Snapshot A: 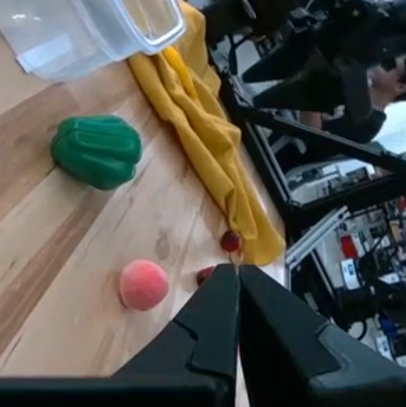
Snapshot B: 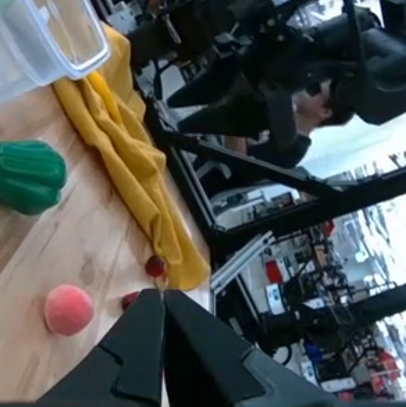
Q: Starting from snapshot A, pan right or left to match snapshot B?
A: Right
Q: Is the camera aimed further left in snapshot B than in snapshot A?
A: No
